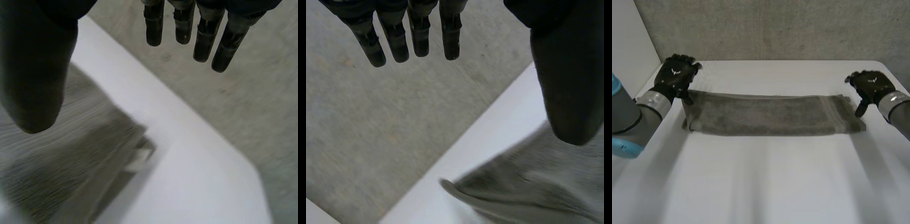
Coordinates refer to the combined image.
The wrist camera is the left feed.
- the spot at <270, 205> vs the spot at <221, 183> farther: The spot at <270, 205>
- the spot at <272, 176> depth: 55.7 centimetres
- the spot at <247, 85> depth: 52.0 centimetres
